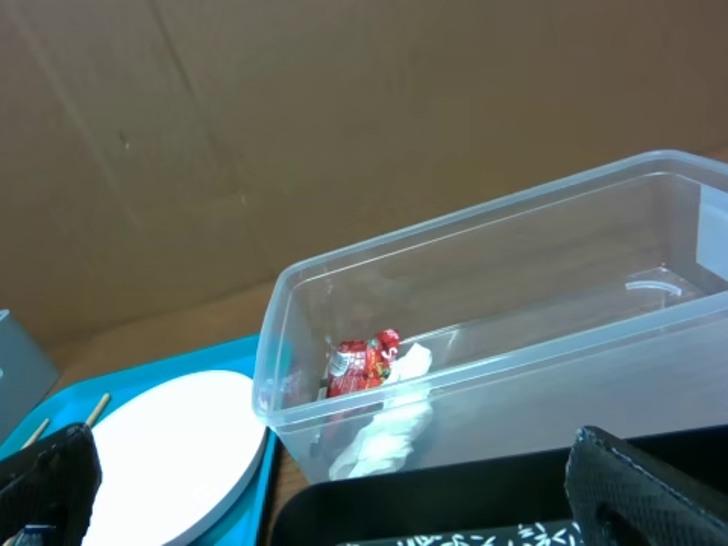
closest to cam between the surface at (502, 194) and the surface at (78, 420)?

The surface at (78, 420)

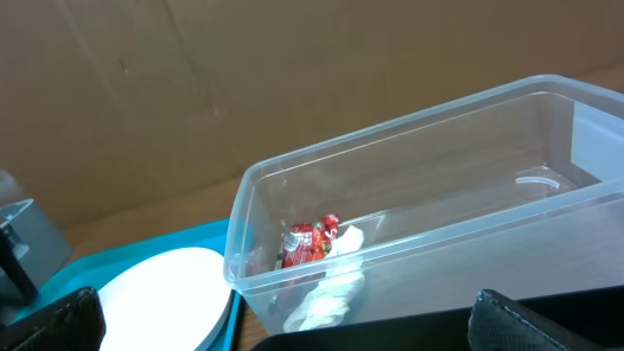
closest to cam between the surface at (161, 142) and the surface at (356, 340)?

The surface at (356, 340)

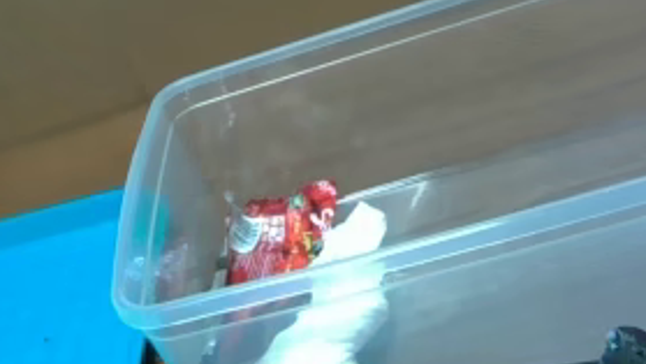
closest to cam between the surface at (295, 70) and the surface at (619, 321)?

The surface at (619, 321)

